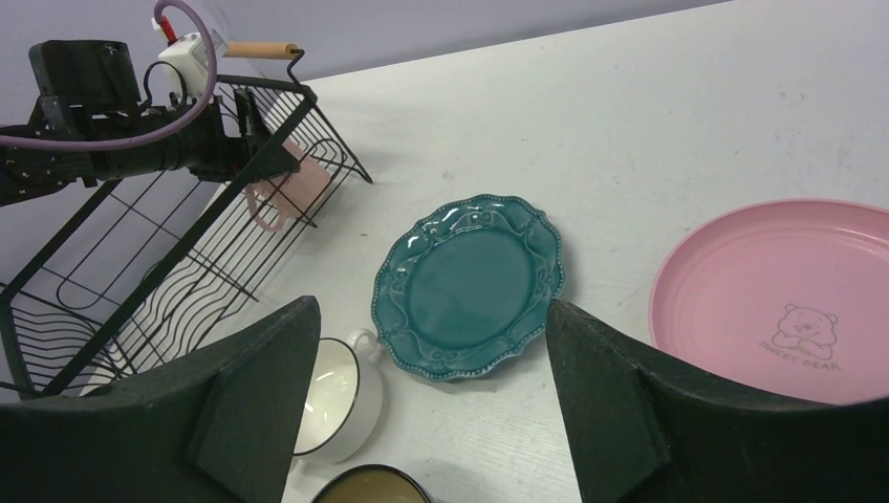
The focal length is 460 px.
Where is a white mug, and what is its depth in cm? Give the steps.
Pixel: (356, 397)
Edges: (330, 462), (360, 329)
Size in the image = √((360 - 330)² + (462 - 329)²) = 136 px
Physical size ≈ 11.9 cm
Depth = focal length × physical size / size in the image = 460 × 11.9 / 136 = 40.2 cm
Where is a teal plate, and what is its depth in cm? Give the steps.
Pixel: (471, 277)
Edges: (382, 342), (557, 231)
Size in the image = √((557 - 382)² + (342 - 231)²) = 207 px
Physical size ≈ 19.8 cm
Depth = focal length × physical size / size in the image = 460 × 19.8 / 207 = 44.0 cm
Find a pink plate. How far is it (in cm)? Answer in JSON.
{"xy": [770, 293], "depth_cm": 33.7}
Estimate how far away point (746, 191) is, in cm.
39.4
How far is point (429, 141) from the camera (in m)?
0.63
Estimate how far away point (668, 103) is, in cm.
48.4
